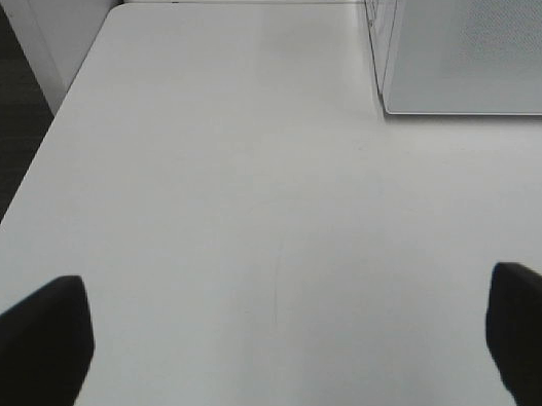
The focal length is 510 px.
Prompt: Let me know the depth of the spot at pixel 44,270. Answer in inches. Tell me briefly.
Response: Along the camera's viewing axis, the spot at pixel 44,270 is 17 in out.

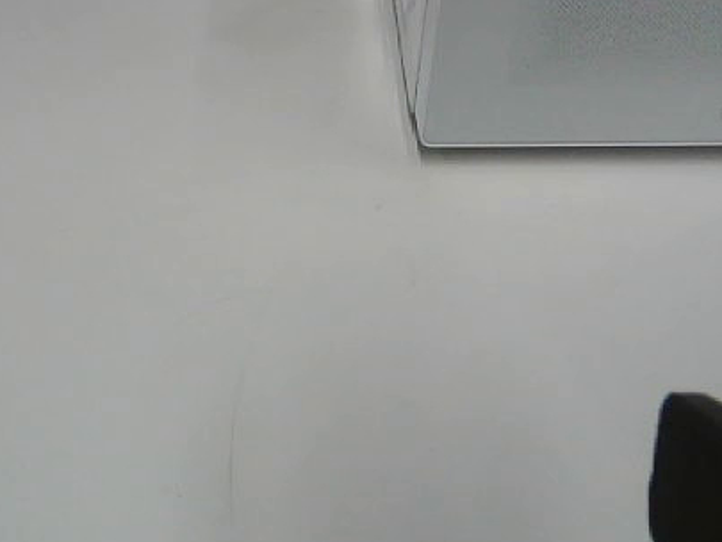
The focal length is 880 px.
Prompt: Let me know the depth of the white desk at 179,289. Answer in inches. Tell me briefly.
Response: Along the camera's viewing axis, the white desk at 179,289 is 18 in out.

